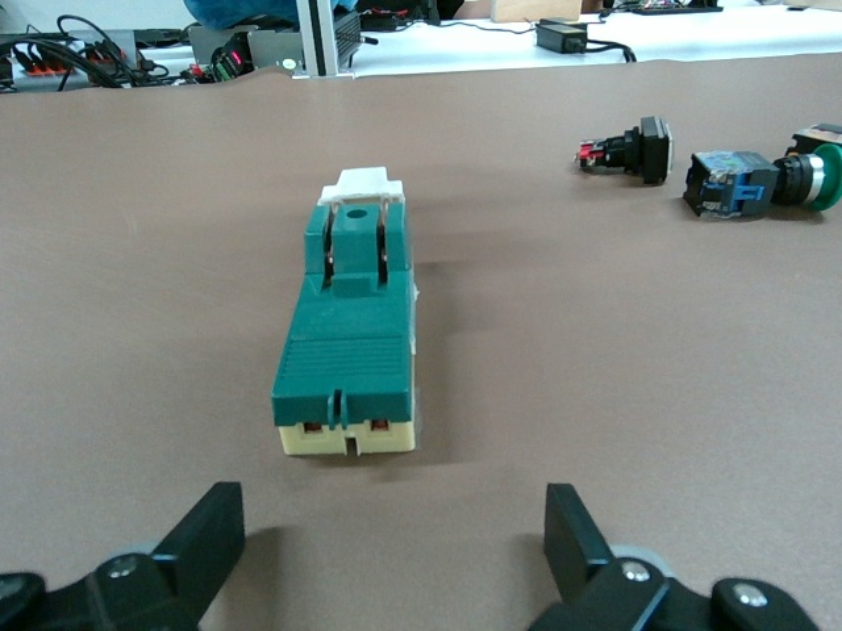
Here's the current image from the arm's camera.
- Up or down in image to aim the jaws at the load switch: Up
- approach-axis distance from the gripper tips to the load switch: 19 mm
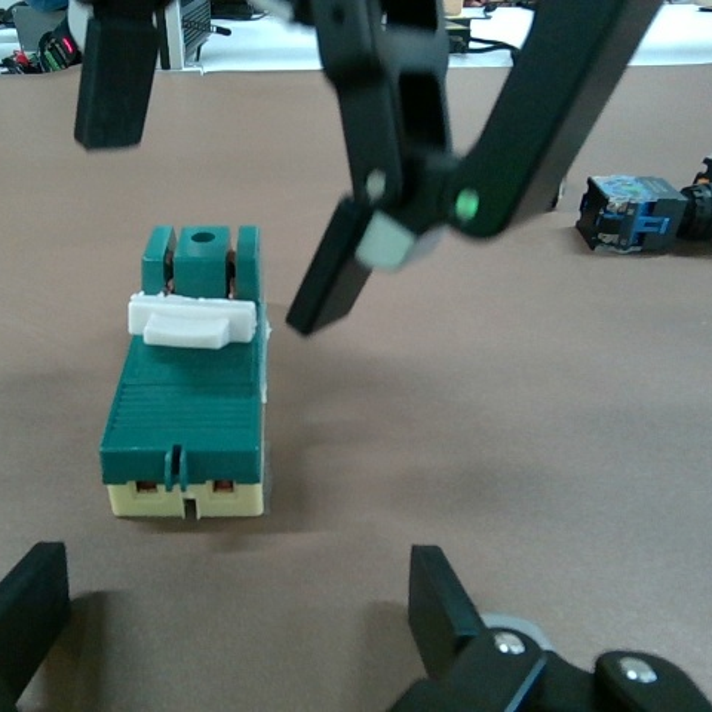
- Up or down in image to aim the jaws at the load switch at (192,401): Up
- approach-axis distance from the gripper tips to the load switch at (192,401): 7 mm
